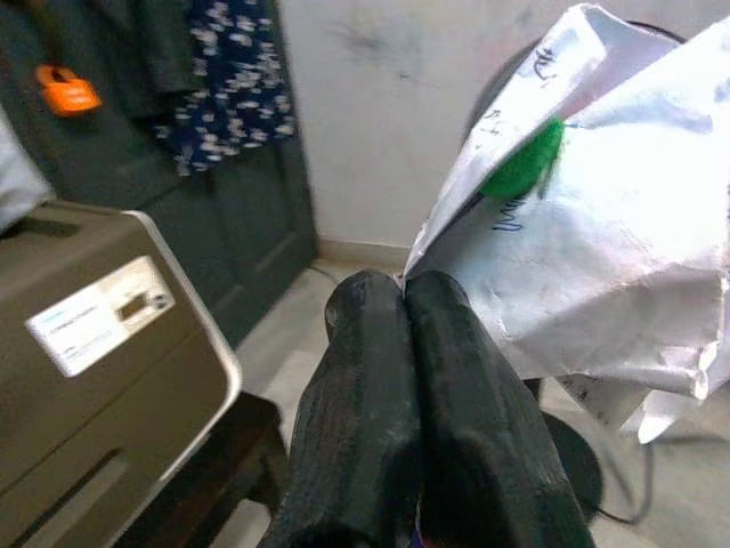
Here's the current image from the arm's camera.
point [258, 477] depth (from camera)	52.3 centimetres
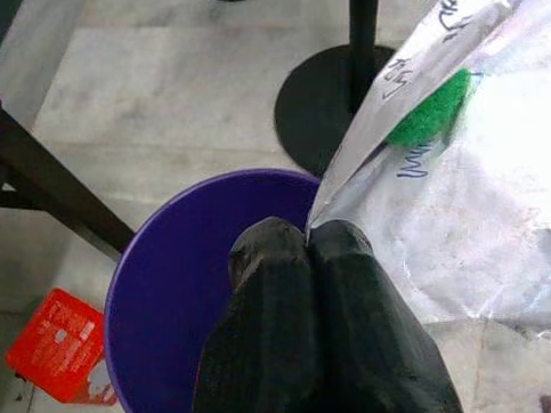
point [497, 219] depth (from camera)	10.4 centimetres
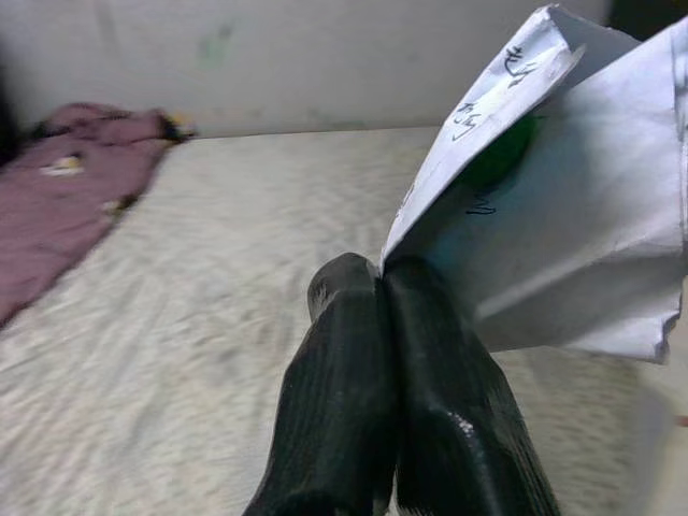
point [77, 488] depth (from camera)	48.3 centimetres
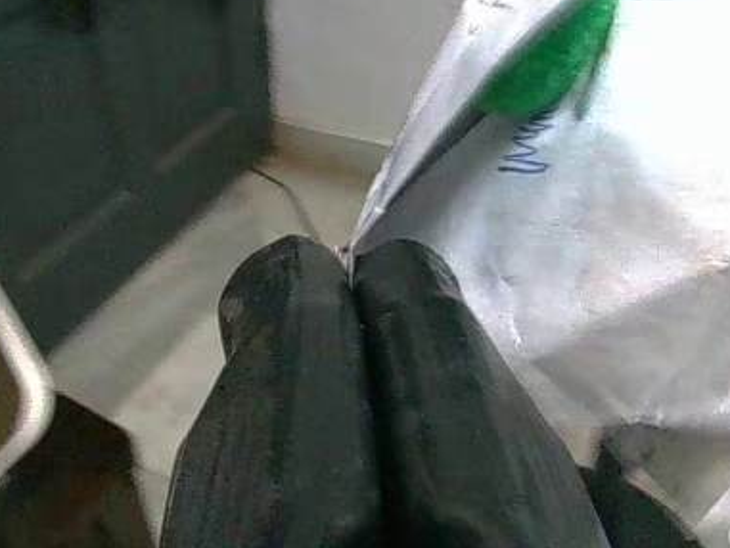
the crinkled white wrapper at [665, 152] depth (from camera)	10.5 centimetres
